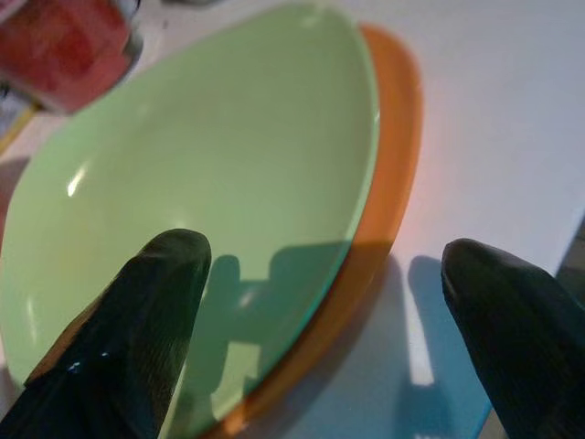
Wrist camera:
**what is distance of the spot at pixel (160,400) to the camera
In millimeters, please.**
71 millimeters

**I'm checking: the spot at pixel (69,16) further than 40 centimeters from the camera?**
No

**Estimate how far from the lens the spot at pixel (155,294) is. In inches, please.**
2.7 inches

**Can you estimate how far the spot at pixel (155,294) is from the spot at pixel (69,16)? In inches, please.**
12.1 inches

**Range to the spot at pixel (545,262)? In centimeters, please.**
11.9 centimeters

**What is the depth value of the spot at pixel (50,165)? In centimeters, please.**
23.8 centimeters

